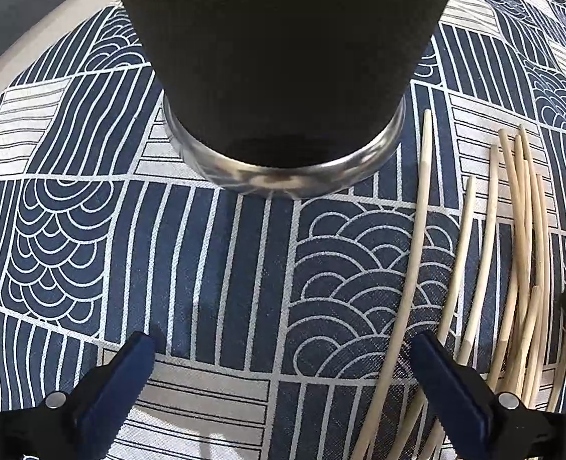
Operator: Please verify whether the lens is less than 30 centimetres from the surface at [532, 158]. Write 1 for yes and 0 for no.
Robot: 1
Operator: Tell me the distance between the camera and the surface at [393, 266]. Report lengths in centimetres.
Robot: 11.7
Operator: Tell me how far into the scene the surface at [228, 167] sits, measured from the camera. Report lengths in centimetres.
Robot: 11.9
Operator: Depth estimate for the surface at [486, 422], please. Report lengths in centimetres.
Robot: 5.7
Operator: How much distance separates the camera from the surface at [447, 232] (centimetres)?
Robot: 12.1
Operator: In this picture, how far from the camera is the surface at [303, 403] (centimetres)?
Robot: 10.4
